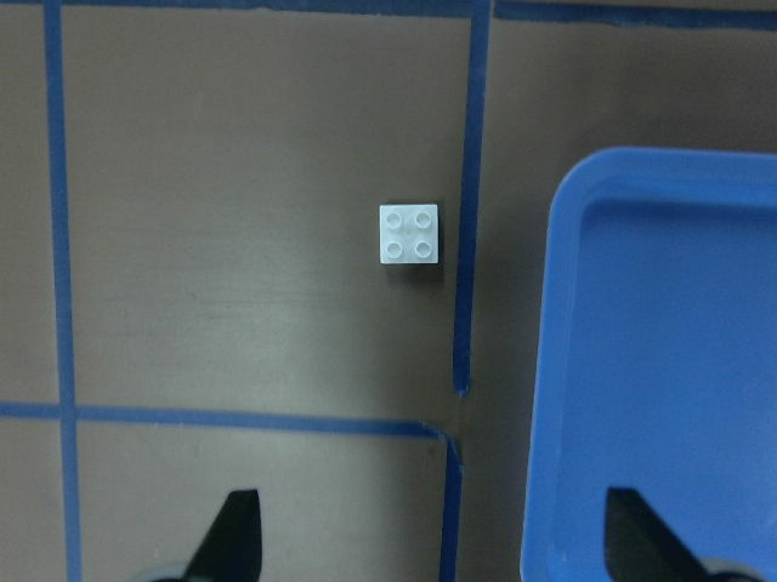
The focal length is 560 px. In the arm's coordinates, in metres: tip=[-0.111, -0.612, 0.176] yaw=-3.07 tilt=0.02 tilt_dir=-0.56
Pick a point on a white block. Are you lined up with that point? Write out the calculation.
White block: at (408, 224)
Spot straight below the gripper: (419, 357)
Gap right in the image ≈ -0.005 m
Gap up in the image ≈ 0.080 m
Image right, in the arm's axes = (cos(yaw), sin(yaw)) = (cos(-3.07), sin(-3.07)) = (-0.997, -0.072)
Image up, in the arm's axes = (-sin(yaw), cos(yaw)) = (0.072, -0.997)
Move = gap right * image right + gap up * image up = -0.005 * (-0.997, -0.072) + 0.080 * (0.072, -0.997) = (0.011, -0.079) m
Target = tip + move = (-0.111, -0.612) + (0.011, -0.079) = (-0.100, -0.691) m
Length of the move = sqrt(0.011^2 + (-0.079)^2) = 0.080 m
Lined up (within 0.02 m)? 0.080 >= 0.02, so no
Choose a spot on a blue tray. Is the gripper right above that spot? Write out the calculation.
Blue tray: at (657, 394)
Spot straight below the gripper: (419, 357)
Gap right in the image ≈ 0.142 m
Gap up in the image ≈ -0.025 m
Image right, in the arm's axes = (cos(yaw), sin(yaw)) = (cos(-3.07), sin(-3.07)) = (-0.997, -0.072)
Image up, in the arm's axes = (-sin(yaw), cos(yaw)) = (0.072, -0.997)
Move = gap right * image right + gap up * image up = 0.142 * (-0.997, -0.072) + (-0.025) * (0.072, -0.997) = (-0.143, 0.015) m
Target = tip + move = (-0.111, -0.612) + (-0.143, 0.015) = (-0.254, -0.597) m
Length of the move = sqrt((-0.143)^2 + 0.015^2) = 0.144 m
Lined up (within 0.02 m)? 0.144 >= 0.02, so no
